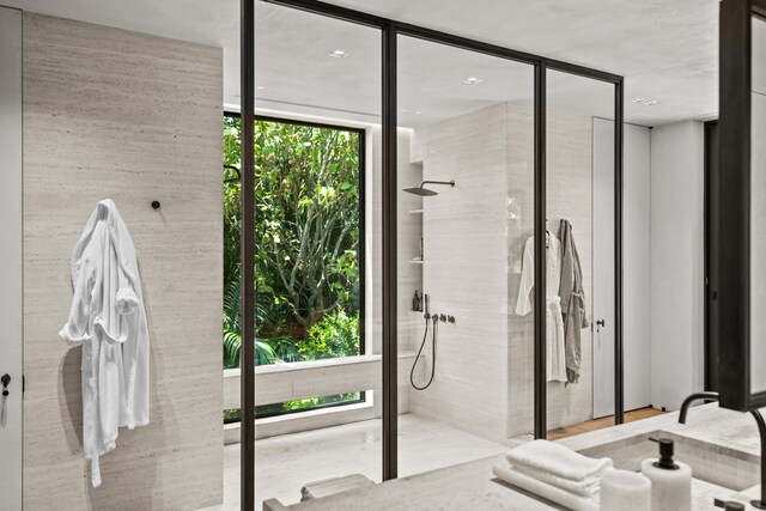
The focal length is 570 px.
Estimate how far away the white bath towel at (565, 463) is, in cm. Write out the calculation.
Endpoints: (513, 448), (599, 473)
Actual size ≈ 19.0 cm
Size in pixels = √((599 - 513)² + (473 - 448)²) = 90 px
Depth = focal length · actual size / size in pixels = 570 · 19.0 / 90 = 120.3 cm
